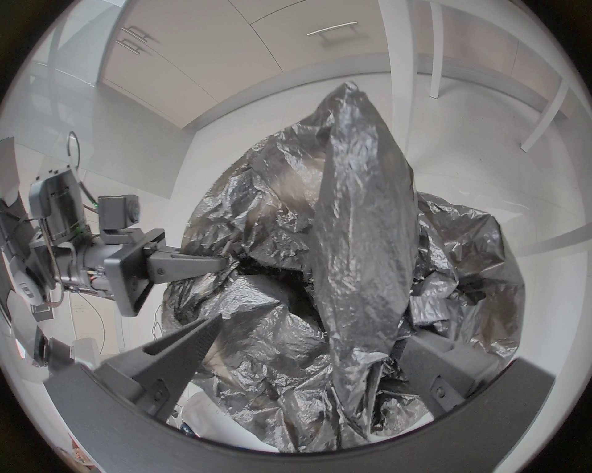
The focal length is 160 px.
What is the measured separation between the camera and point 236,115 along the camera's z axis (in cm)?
68.4

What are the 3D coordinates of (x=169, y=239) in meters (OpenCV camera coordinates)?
(-0.710, 0.015, 0.751)

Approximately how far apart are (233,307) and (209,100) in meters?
0.933

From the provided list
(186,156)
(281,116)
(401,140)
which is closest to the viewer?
(401,140)

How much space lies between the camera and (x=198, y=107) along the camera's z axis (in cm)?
61.4

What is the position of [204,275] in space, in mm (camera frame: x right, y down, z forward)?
(-93, 40, 147)

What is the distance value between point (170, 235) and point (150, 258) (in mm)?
851

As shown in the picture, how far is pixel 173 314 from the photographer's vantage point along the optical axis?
123 millimetres

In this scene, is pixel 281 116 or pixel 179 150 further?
pixel 179 150

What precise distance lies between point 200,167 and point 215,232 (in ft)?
2.653

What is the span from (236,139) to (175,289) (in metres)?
0.712

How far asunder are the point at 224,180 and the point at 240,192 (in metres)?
0.020

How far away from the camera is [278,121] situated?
1.748 feet

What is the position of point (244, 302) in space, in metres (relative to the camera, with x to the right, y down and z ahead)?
(-0.045, 0.058, 0.131)

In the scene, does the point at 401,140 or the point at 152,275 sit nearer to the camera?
the point at 152,275

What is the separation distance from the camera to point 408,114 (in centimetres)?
14.5

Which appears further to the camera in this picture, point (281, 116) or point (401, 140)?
point (281, 116)

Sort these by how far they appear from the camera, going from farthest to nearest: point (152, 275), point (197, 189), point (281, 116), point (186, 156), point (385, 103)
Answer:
1. point (186, 156)
2. point (197, 189)
3. point (281, 116)
4. point (385, 103)
5. point (152, 275)

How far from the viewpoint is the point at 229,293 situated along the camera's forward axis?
0.138 meters

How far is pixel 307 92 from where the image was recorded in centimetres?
50.4

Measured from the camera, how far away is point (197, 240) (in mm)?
135

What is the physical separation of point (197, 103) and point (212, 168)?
1.277 feet

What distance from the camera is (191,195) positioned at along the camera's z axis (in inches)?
28.01
